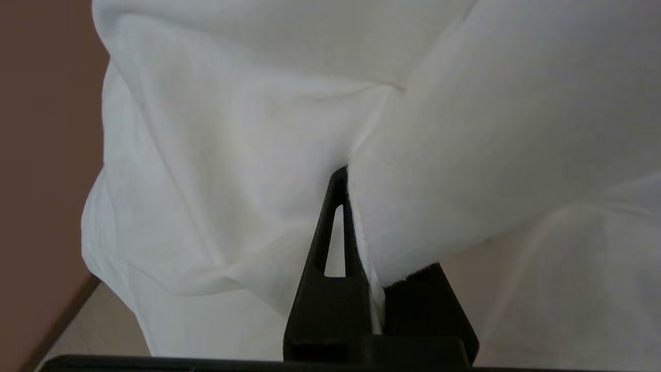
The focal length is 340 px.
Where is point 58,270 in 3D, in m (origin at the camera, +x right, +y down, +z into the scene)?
(-0.879, 0.260, 1.083)

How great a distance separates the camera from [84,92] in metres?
0.97

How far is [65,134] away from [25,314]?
59.6 centimetres

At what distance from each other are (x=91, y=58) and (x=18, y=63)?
162mm

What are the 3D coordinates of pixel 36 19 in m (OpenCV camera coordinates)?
(-0.739, -0.432, 0.847)

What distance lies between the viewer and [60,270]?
108.6 cm

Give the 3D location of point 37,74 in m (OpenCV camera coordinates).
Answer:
(-0.770, -0.305, 0.882)

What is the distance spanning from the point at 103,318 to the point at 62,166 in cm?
50.6

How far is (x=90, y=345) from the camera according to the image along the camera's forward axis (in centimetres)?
108.5

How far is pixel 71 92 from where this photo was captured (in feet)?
3.11

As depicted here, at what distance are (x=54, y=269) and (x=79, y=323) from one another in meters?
0.22

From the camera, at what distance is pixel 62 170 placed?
99.7cm

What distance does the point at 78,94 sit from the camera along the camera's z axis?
963 millimetres

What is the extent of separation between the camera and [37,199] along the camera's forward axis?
97.4 cm

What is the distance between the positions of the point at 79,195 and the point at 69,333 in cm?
51.2

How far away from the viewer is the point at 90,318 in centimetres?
113.1

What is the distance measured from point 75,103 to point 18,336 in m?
0.77

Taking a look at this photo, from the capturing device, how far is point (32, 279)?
1039 mm
